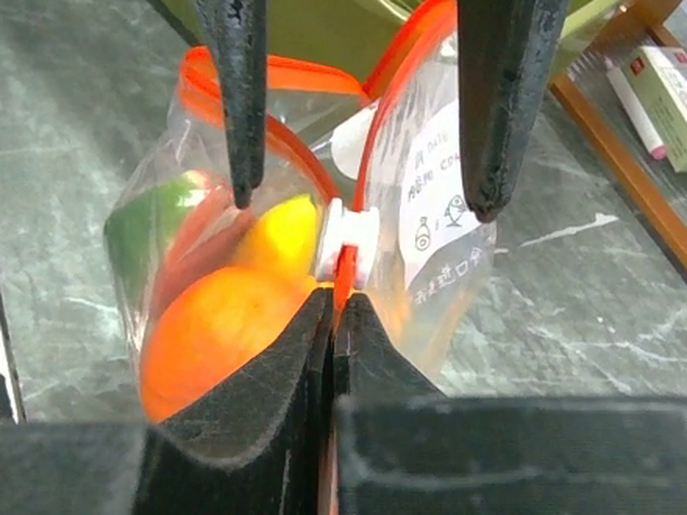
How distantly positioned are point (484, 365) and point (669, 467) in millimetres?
409

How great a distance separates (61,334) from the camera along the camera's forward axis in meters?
0.365

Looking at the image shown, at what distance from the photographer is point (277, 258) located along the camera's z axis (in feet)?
0.619

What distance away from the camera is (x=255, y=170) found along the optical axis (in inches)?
4.47

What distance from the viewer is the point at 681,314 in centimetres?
49.7

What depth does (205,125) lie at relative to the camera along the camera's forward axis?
0.660 ft

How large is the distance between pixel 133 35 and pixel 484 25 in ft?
1.356

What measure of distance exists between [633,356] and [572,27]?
0.783ft

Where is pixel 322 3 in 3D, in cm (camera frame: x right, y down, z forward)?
(-1.1, -13.0, 34.0)

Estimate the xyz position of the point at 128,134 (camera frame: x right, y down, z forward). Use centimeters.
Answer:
(-13.8, -7.9, 43.7)

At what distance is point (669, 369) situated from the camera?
46.9cm

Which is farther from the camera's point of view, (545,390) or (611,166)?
(611,166)

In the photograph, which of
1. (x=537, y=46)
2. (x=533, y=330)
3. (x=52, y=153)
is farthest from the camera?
(x=533, y=330)

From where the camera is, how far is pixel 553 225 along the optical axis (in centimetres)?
50.4

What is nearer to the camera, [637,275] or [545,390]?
[545,390]

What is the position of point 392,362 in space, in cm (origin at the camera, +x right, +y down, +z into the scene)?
(0.7, 1.5, 9.9)

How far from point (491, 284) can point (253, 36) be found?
1.238 feet

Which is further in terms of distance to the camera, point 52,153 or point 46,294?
point 52,153

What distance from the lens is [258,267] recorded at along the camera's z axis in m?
0.192

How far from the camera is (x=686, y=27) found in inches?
27.05

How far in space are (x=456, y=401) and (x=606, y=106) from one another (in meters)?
0.598

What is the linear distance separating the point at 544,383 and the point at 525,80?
356 mm

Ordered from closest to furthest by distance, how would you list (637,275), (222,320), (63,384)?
(222,320)
(63,384)
(637,275)
